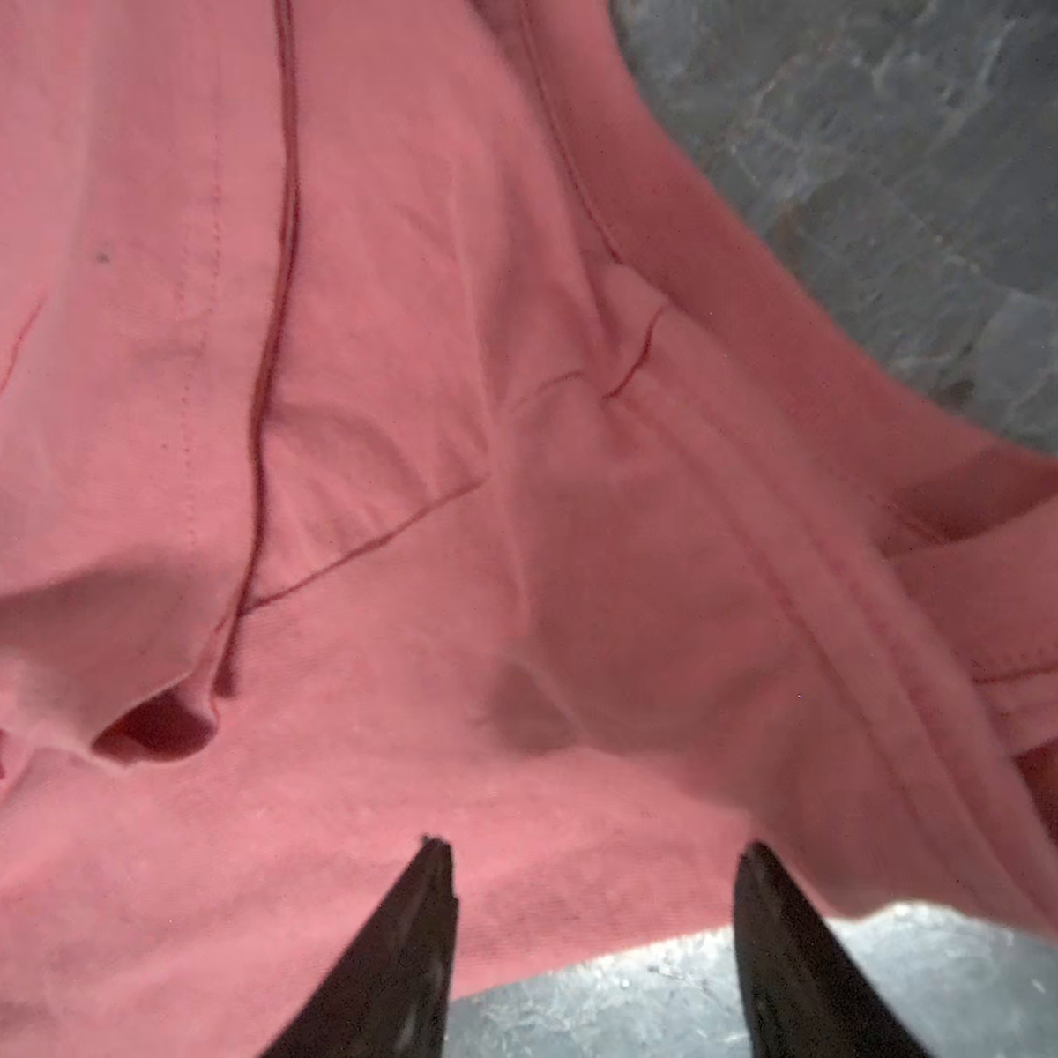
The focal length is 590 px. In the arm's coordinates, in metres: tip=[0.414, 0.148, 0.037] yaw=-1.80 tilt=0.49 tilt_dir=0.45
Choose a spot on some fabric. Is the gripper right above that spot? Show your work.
Fabric: at (360, 494)
Going straight down, the gripper lands at: (622, 805)
Error right in the image ≈ -0.052 m
Error up in the image ≈ 0.055 m
Image right, in the arm's axes = (cos(yaw), sin(yaw)) = (cos(-1.80), sin(-1.80)) = (-0.227, -0.974)
Image up, in the arm's axes = (-sin(yaw), cos(yaw)) = (0.974, -0.227)
Move = error right · image right + error up · image up = -0.052 · (-0.227, -0.974) + 0.055 · (0.974, -0.227) = (0.065, 0.038) m
Goal = tip + move = (0.414, 0.148) + (0.065, 0.038) = (0.479, 0.186) m
Length of the move = √(0.065² + 0.038²) = 0.075 m
Lined up (within 0.02 m)? 0.075 ≥ 0.02, so no
